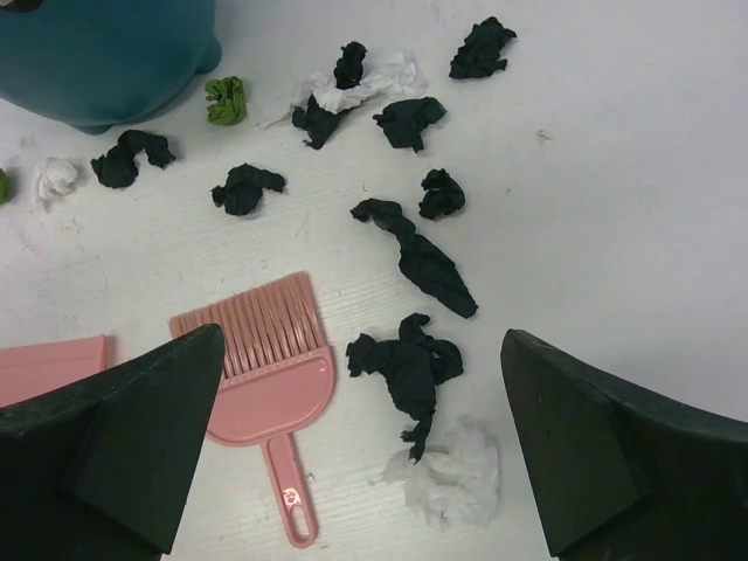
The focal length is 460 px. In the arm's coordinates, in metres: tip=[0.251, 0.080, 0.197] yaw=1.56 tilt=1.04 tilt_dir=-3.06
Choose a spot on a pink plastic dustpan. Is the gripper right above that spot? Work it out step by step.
Pink plastic dustpan: pixel (35, 368)
Spot straight below the gripper: (402, 346)
Offset right in the image ≈ -0.305 m
Offset up in the image ≈ -0.021 m
Image right, in the arm's axes = (cos(yaw), sin(yaw)) = (cos(1.56), sin(1.56)) = (0.011, 1.000)
Image up, in the arm's axes = (-sin(yaw), cos(yaw)) = (-1.000, 0.011)
Move = offset right × image right + offset up × image up = -0.305 × (0.011, 1.000) + (-0.021) × (-1.000, 0.011) = (0.018, -0.305) m
New position = tip + move = (0.251, 0.080) + (0.018, -0.305) = (0.269, -0.225) m
Length of the move = √(0.018² + (-0.305)²) = 0.306 m
Lined up (within 0.02 m)? 0.306 ≥ 0.02, so no
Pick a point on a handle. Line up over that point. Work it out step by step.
Handle: pixel (278, 450)
Spot straight below the gripper: (402, 346)
Offset right in the image ≈ -0.093 m
Offset up in the image ≈ -0.078 m
Image right, in the arm's axes = (cos(yaw), sin(yaw)) = (cos(1.56), sin(1.56)) = (0.011, 1.000)
Image up, in the arm's axes = (-sin(yaw), cos(yaw)) = (-1.000, 0.011)
Move = offset right × image right + offset up × image up = -0.093 × (0.011, 1.000) + (-0.078) × (-1.000, 0.011) = (0.077, -0.094) m
New position = tip + move = (0.251, 0.080) + (0.077, -0.094) = (0.328, -0.014) m
Length of the move = √(0.077² + (-0.094)²) = 0.122 m
Already lined up (within 0.02 m)? 0.122 ≥ 0.02, so no
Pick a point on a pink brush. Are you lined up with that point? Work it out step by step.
Pink brush: pixel (278, 371)
Spot straight below the gripper: (402, 346)
Offset right in the image ≈ -0.094 m
Offset up in the image ≈ -0.019 m
Image right, in the arm's axes = (cos(yaw), sin(yaw)) = (cos(1.56), sin(1.56)) = (0.011, 1.000)
Image up, in the arm's axes = (-sin(yaw), cos(yaw)) = (-1.000, 0.011)
Move = offset right × image right + offset up × image up = -0.094 × (0.011, 1.000) + (-0.019) × (-1.000, 0.011) = (0.018, -0.094) m
New position = tip + move = (0.251, 0.080) + (0.018, -0.094) = (0.269, -0.014) m
Length of the move = √(0.018² + (-0.094)²) = 0.096 m
Lined up (within 0.02 m)? 0.096 ≥ 0.02, so no
